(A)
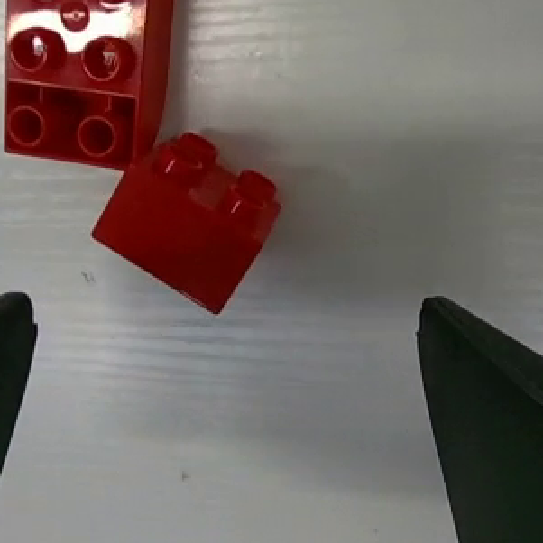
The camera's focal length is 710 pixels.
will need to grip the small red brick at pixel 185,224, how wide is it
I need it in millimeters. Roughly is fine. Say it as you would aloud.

Thirty-one millimetres

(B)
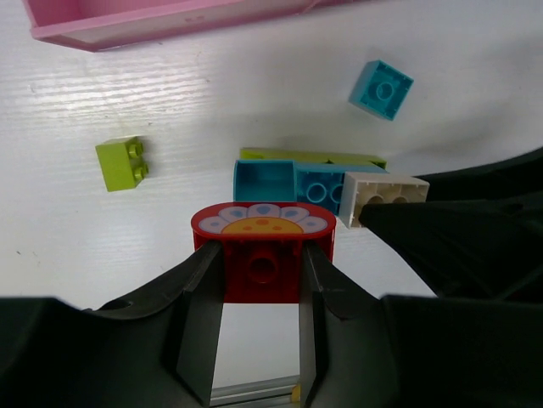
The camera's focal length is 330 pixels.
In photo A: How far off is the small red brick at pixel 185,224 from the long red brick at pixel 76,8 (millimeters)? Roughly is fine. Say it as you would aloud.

Fifty millimetres

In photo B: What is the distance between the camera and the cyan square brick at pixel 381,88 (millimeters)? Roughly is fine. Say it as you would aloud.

Two hundred forty-one millimetres

